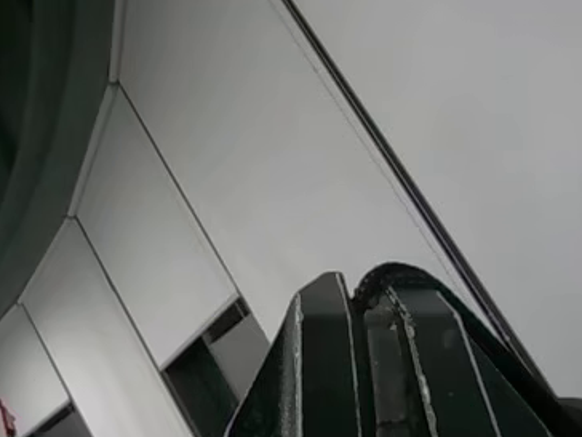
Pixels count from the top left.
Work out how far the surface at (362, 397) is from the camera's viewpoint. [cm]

6.9

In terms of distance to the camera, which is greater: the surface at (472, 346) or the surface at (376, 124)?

surface at (376, 124)

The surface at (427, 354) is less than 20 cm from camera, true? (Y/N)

Y

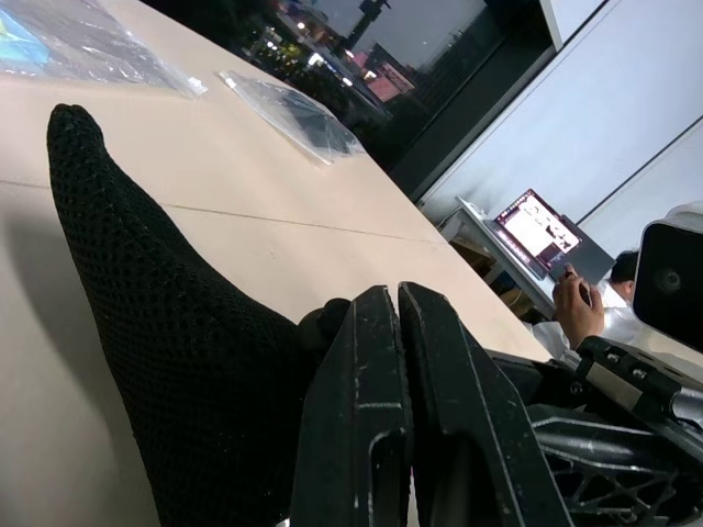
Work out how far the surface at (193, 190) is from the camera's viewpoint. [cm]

28.9

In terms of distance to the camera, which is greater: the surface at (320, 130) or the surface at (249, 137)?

surface at (320, 130)

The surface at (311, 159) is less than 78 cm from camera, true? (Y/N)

Y

